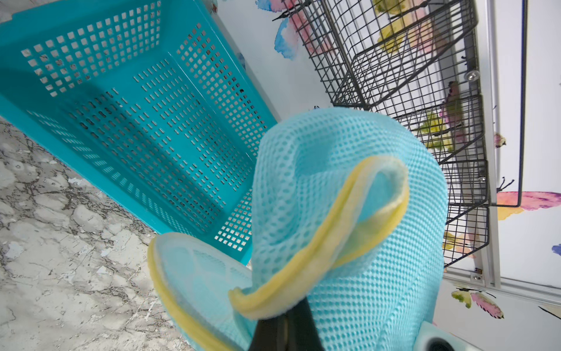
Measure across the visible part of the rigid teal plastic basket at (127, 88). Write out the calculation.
Real size ≈ 26.7 cm
Opposite edges: (93, 183), (213, 22)
Size in the image = √((213 - 93)² + (183 - 22)²) = 201 px
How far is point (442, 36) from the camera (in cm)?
24.5
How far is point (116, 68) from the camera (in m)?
0.299
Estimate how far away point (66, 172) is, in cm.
26.5
